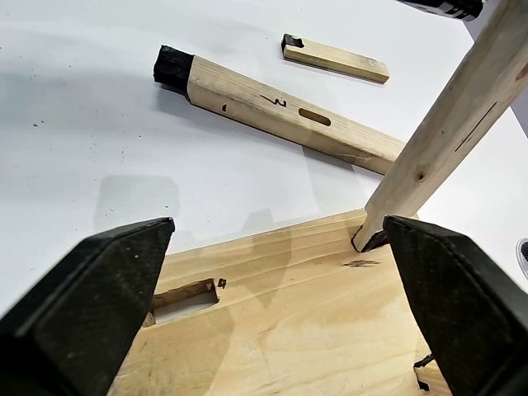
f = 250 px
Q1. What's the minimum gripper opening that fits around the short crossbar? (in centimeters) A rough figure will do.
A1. Edge to edge, the short crossbar spans 3 cm.

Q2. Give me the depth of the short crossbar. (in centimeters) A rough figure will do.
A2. Judging by eye, the short crossbar is 29 cm from the camera.

